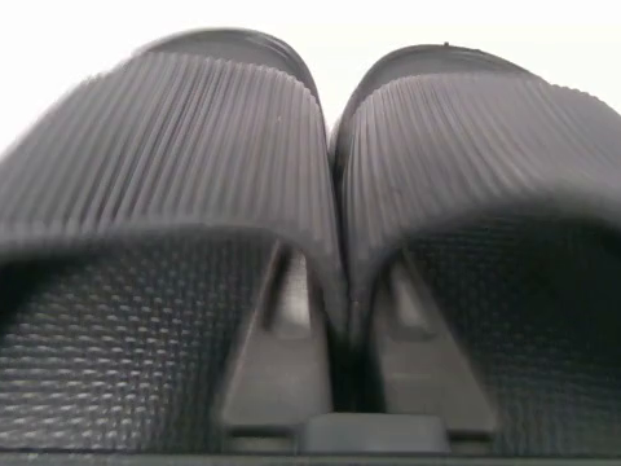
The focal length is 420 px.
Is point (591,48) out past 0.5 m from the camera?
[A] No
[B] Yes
[A]
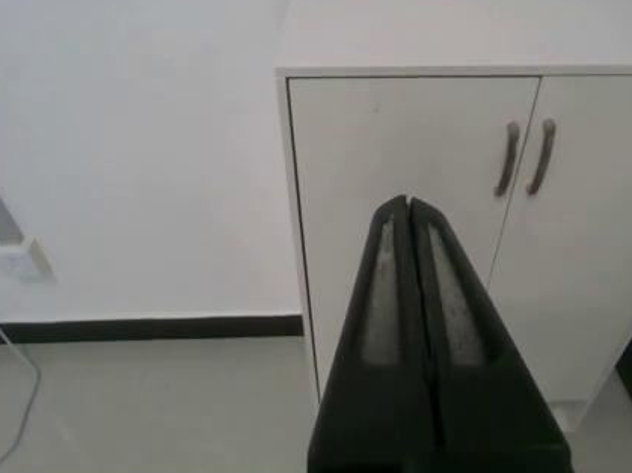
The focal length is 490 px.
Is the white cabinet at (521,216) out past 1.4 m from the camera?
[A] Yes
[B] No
[B]
